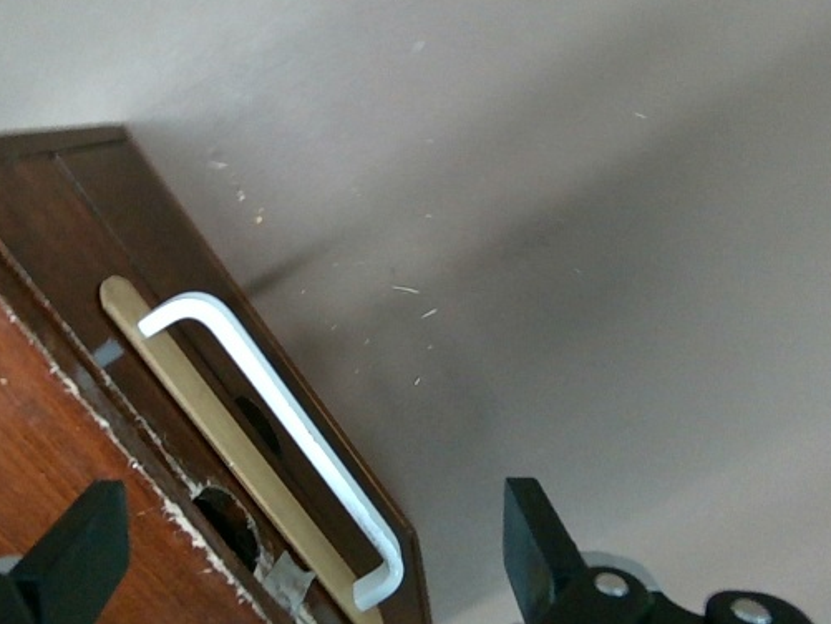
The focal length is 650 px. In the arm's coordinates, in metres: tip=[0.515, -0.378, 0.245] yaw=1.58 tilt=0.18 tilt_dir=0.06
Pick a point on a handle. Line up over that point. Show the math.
Handle: at (277, 412)
Spot straight below the gripper: (336, 252)
Gap right in the image ≈ -0.021 m
Gap up in the image ≈ -0.024 m
Image right, in the arm's axes = (cos(yaw), sin(yaw)) = (cos(1.58), sin(1.58)) = (-0.009, 1.000)
Image up, in the arm's axes = (-sin(yaw), cos(yaw)) = (-1.000, -0.009)
Move = gap right × image right + gap up × image up = -0.021 × (-0.009, 1.000) + (-0.024) × (-1.000, -0.009) = (0.024, -0.021) m
Target = tip + move = (0.515, -0.378) + (0.024, -0.021) = (0.539, -0.399) m
Distance to move = √(0.024² + (-0.021)²) = 0.032 m
Lined up before the move (within 0.02 m)? 0.032 ≥ 0.02, so no
